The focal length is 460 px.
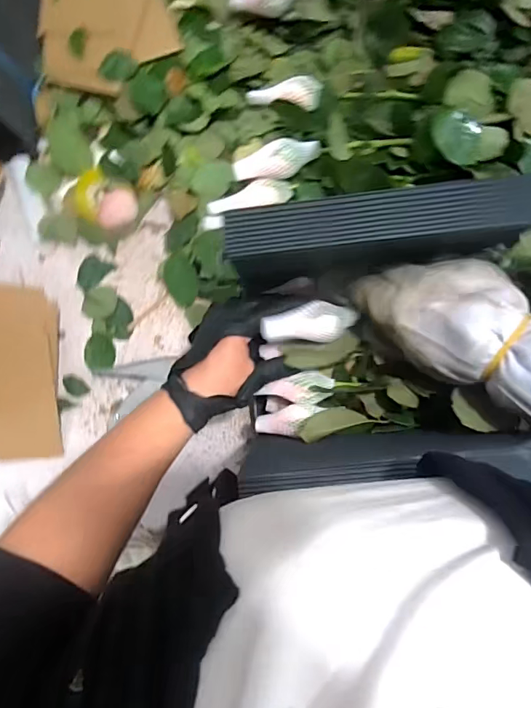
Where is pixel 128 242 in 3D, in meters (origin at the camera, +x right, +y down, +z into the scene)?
(-0.155, -0.126, 0.518)

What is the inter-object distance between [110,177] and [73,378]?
8.83 inches

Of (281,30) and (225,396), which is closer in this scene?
(225,396)

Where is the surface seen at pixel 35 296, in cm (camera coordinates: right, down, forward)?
(-23.7, -5.9, 47.3)

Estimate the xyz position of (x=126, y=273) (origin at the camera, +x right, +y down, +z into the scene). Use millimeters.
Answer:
(-157, -90, 519)

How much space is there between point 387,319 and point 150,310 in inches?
10.95

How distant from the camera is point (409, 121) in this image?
44.6 centimetres

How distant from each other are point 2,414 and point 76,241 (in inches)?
8.19

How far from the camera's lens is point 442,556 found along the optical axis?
0.195 metres

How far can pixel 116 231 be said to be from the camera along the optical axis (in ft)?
1.682

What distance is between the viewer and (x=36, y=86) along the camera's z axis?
1.629ft

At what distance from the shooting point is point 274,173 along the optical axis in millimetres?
449

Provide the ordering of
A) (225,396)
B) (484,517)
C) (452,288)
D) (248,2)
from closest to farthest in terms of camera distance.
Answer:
1. (484,517)
2. (452,288)
3. (225,396)
4. (248,2)

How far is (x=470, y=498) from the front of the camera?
22.3cm

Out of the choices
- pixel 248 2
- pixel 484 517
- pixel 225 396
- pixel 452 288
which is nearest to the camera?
pixel 484 517

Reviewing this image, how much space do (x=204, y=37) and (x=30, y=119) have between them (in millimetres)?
212

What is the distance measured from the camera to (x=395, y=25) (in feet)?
1.512

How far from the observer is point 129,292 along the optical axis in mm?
518

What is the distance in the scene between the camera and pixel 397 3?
451 mm

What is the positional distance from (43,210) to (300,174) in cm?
29.0

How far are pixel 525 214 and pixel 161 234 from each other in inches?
14.35

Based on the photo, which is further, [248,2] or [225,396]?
[248,2]
